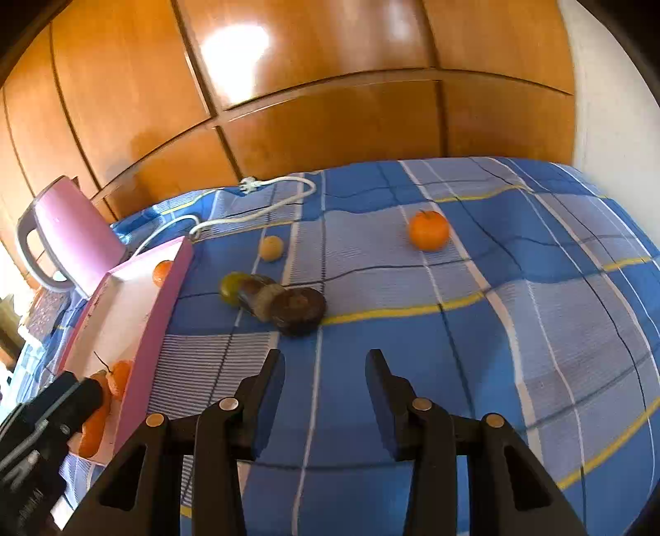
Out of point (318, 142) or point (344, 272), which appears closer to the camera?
point (344, 272)

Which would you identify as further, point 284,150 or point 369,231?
point 284,150

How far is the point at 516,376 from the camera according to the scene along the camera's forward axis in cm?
11.6

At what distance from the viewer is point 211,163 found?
413 mm

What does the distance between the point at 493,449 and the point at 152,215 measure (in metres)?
0.629

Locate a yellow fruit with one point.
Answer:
[270, 248]

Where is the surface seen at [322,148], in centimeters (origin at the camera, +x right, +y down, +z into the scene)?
(-0.3, -24.5, 40.0)

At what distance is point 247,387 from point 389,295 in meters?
0.140

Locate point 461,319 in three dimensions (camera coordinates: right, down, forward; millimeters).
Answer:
(98, 23, 161)

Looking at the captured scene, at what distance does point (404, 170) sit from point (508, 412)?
354 millimetres

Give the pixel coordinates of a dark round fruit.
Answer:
[298, 307]

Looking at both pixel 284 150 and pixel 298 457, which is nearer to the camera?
pixel 298 457

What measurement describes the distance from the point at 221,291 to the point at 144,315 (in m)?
0.132

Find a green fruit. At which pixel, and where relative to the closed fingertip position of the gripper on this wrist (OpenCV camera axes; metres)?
(229, 288), offset (-0.085, -0.035, 0.086)

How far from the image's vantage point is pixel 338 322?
0.191 metres

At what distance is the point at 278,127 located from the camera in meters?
0.371

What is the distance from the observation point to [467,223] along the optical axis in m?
0.236

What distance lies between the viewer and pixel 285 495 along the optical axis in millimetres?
104

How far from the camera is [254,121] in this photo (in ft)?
1.189

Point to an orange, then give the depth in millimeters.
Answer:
[428, 230], 204 millimeters

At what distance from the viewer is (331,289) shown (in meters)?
0.216
